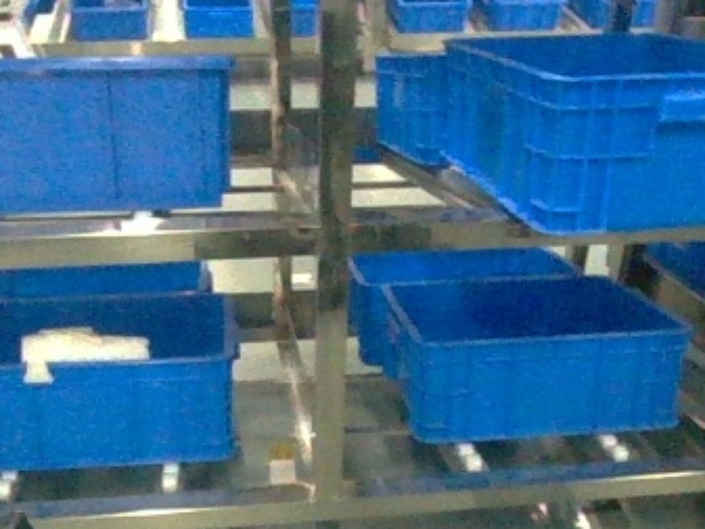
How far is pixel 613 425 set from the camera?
132.3 centimetres

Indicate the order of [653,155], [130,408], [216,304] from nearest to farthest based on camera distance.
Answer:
[653,155] → [130,408] → [216,304]

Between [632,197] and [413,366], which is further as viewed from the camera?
[413,366]

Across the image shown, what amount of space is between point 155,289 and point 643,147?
3.127 ft

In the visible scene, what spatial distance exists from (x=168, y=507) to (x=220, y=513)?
0.073m

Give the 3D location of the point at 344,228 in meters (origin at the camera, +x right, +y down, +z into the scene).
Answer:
(-0.010, -0.039, 0.968)

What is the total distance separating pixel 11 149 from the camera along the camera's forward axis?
0.946 metres

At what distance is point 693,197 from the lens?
3.004 ft

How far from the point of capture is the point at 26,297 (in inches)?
60.22

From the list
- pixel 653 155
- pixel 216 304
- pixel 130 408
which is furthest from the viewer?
pixel 216 304

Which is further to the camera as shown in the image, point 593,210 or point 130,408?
point 130,408

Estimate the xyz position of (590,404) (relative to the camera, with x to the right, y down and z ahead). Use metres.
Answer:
(0.365, 0.217, 1.302)

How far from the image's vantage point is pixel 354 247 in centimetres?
98.7

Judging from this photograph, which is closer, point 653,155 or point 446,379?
point 653,155

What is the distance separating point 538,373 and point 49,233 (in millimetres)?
723

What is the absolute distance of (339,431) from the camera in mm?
1097

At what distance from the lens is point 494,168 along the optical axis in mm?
1059

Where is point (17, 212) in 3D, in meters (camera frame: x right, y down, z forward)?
(-0.386, -0.060, 0.968)

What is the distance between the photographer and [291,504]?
1.141 m

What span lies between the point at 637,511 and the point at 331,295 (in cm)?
87.6

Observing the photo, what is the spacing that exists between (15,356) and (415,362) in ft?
2.147

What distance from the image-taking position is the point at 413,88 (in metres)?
1.348

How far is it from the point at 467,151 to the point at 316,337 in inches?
13.24
